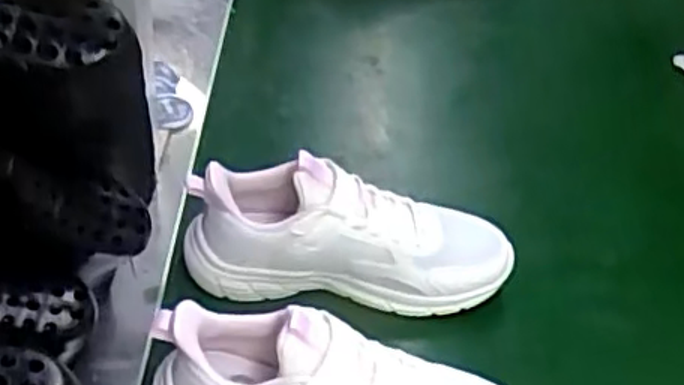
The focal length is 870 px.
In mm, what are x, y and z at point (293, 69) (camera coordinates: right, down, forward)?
(-52, -131, 925)

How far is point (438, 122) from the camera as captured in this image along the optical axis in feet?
2.92

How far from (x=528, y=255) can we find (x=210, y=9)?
1.392 feet

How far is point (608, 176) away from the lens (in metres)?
0.87

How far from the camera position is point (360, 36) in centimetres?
94.0

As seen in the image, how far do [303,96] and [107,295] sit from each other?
0.33 metres

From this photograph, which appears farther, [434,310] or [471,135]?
[471,135]

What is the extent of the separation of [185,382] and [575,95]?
21.13 inches

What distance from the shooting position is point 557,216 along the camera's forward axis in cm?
82.8

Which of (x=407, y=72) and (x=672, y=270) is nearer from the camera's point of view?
(x=672, y=270)

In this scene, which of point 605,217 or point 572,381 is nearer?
point 572,381

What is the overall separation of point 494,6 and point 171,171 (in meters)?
0.41

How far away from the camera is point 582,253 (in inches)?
31.77

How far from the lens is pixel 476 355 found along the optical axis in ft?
2.34

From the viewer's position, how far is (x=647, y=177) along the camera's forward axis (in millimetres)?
875

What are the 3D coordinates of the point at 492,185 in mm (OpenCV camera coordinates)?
(144, -7, 844)

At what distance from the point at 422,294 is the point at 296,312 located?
180 mm

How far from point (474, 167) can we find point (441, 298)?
18.2 cm

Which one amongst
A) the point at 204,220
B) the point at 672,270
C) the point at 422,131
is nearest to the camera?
the point at 204,220

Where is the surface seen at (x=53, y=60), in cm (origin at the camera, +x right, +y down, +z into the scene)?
(-18.1, -8.3, 53.6)

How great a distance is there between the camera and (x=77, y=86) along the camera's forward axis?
567 millimetres

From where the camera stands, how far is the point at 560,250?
80.6cm

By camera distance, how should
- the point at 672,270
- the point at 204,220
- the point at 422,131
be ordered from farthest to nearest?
the point at 422,131 > the point at 672,270 > the point at 204,220
